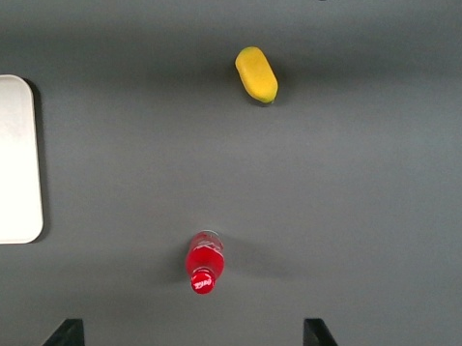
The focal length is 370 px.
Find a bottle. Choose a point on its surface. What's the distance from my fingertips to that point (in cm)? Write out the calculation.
Where the fingertips would meet: pixel (190, 325), depth ≈ 15.5 cm
Bottle: pixel (205, 255), depth ≈ 47.8 cm
Forward = object depth - fingertip depth = 47.8 - 15.5 = 32.3 cm
Right of the fingertips ≈ -0.1 cm
Down from the fingertips ≈ 2.1 cm
Total distance = sqrt(forward^2 + right^2 + down^2) = sqrt(32.3^2 + (-0.1)^2 + 2.1^2) = 32.4 cm
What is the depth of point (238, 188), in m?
0.60
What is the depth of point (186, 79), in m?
0.58
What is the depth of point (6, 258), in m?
0.61
